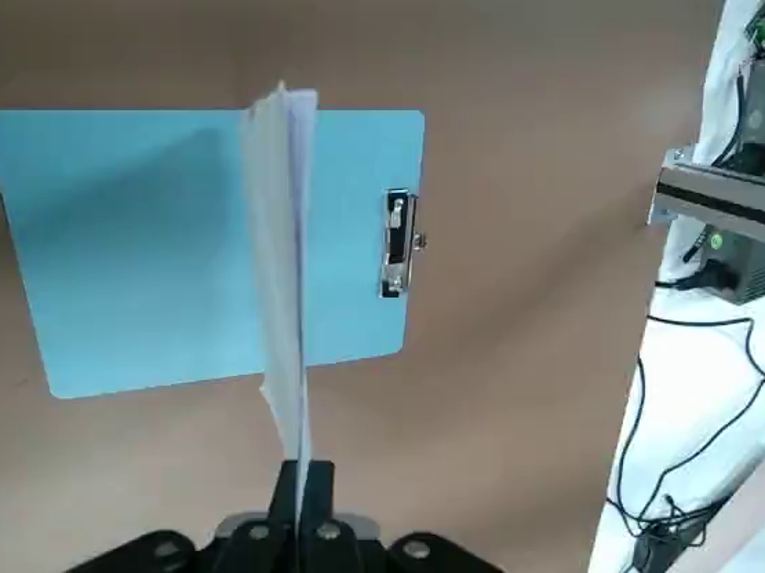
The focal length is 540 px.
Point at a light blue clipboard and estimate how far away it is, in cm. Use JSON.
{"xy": [123, 261], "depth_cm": 40.3}
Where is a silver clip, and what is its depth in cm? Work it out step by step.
Position in the image: (399, 243)
Endpoints: (399, 296), (405, 189)
Size in the image = sqrt((405 - 399)^2 + (296 - 189)^2) = 107 px
Real size ≈ 9.7 cm
Depth = focal length * real size / size in the image = 540 * 9.7 / 107 = 49.0 cm
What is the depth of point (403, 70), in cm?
40.7
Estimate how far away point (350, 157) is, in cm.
42.2
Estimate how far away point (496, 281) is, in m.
0.524
